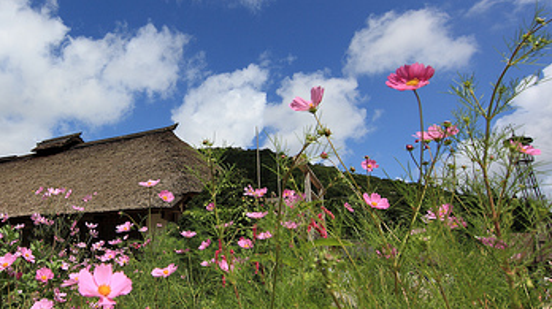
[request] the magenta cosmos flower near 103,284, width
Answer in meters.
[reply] That'd be about 0.070 m.
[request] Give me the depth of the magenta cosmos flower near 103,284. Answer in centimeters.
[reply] 58.2 cm.
